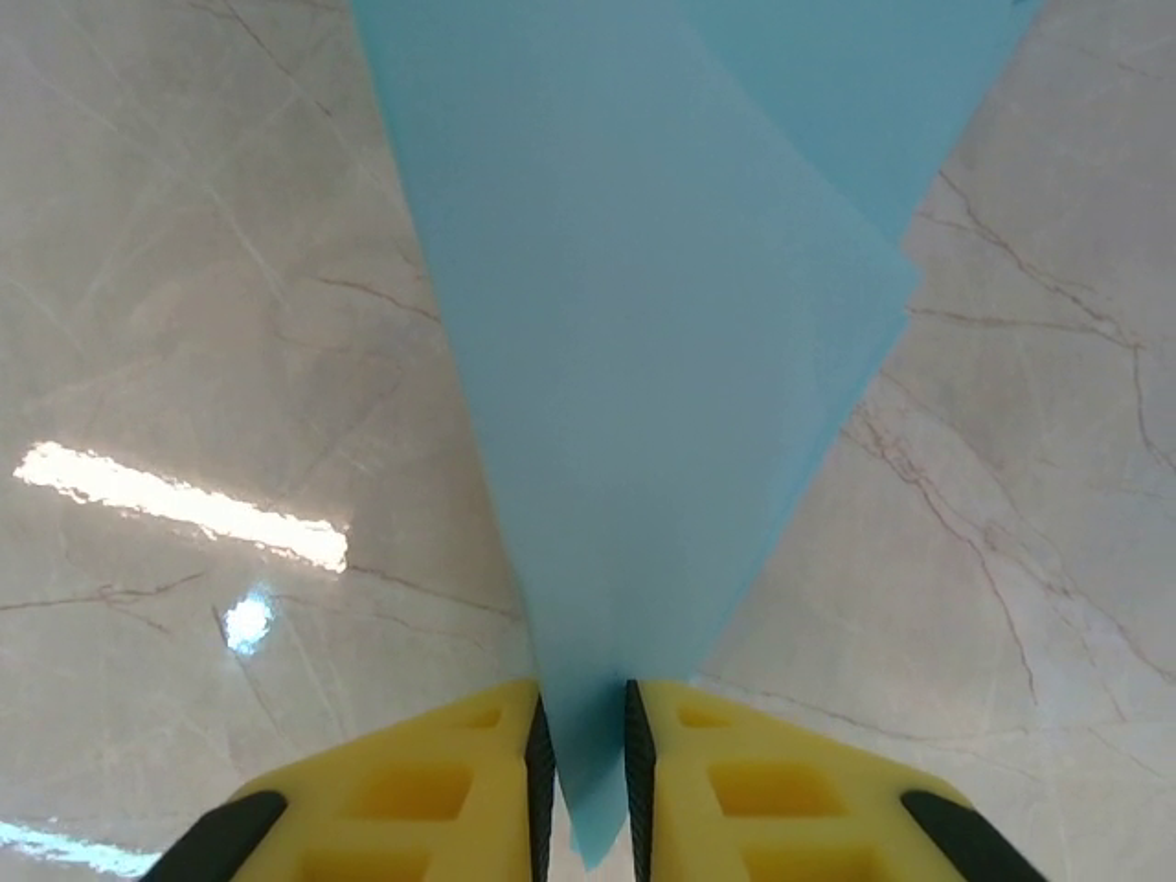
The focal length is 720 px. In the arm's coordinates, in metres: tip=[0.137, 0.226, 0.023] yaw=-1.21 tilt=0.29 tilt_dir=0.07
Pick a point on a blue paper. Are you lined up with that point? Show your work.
Blue paper: pixel (658, 219)
Going straight down, the gripper lands at: (582, 667)
Offset right in the image ~ 0.011 m
Offset up in the image ~ 0.063 m
Image right, in the arm's axes = (cos(yaw), sin(yaw)) = (cos(-1.21), sin(-1.21)) = (0.353, -0.936)
Image up, in the arm's axes = (-sin(yaw), cos(yaw)) = (0.936, 0.353)
Move = offset right * image right + offset up * image up = 0.011 * (0.353, -0.936) + 0.063 * (0.936, 0.353) = (0.063, 0.012) m
Target = tip + move = (0.137, 0.226) + (0.063, 0.012) = (0.200, 0.238) m
Length of the move = sqrt(0.063**2 + 0.012**2) = 0.064 m
Lined up (within 0.02 m)? 0.064 >= 0.02, so no
